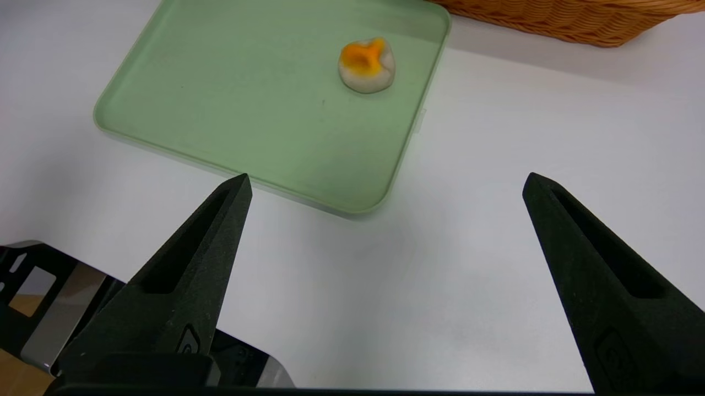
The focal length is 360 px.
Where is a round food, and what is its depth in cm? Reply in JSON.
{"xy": [365, 62], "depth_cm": 35.9}
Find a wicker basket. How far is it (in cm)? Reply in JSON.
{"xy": [598, 22], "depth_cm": 33.8}
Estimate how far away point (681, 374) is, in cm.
6.3
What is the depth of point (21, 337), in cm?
48.4
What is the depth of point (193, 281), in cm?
7.8
